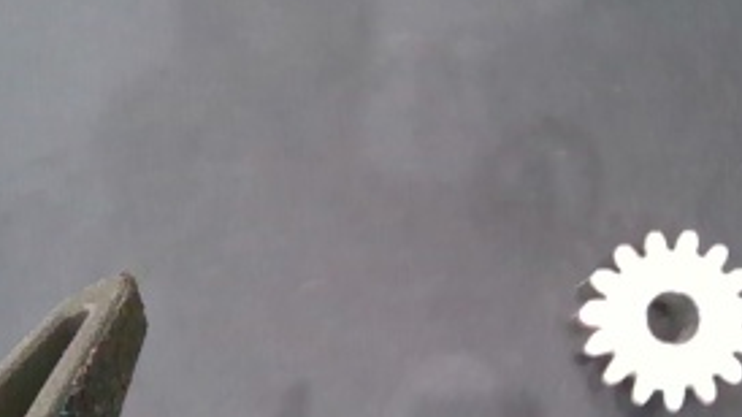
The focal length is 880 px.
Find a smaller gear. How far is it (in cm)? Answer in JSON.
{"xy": [670, 318], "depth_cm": 26.0}
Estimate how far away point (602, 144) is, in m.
0.28
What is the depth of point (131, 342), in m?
0.12
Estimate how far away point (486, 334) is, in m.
0.27
